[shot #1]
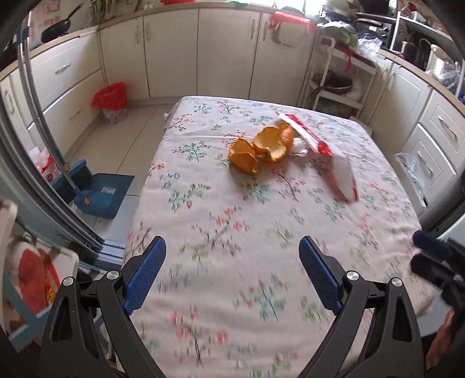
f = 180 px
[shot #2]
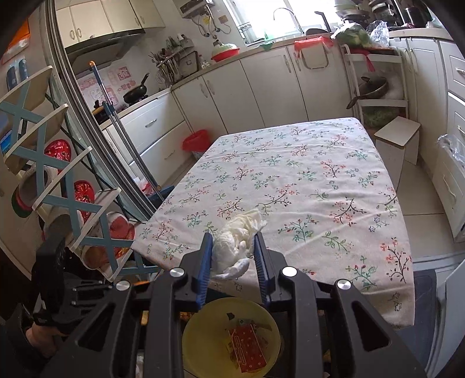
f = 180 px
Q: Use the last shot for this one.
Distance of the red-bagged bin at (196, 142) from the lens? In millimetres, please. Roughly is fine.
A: Approximately 1527 mm.
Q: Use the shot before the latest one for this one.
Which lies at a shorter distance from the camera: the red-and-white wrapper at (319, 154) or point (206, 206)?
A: Point (206, 206).
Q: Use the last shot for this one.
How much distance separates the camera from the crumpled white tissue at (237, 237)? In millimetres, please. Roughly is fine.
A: Approximately 127 mm.
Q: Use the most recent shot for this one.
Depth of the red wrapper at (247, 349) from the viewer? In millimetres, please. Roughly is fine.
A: Approximately 329 mm.
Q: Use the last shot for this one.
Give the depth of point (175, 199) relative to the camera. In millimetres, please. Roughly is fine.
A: Approximately 429 mm.
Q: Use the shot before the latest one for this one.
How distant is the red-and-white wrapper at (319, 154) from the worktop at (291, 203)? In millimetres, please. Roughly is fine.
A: Approximately 106 mm.
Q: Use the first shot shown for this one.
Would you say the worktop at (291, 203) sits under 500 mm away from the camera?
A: Yes.
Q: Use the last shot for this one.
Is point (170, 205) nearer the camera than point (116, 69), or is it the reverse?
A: Point (170, 205).
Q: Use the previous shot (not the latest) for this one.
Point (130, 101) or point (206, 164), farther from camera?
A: Point (130, 101).
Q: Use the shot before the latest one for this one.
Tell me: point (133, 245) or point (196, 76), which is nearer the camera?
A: Point (133, 245).
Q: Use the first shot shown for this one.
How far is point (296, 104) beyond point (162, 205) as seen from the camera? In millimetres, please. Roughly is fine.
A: Approximately 960 mm.
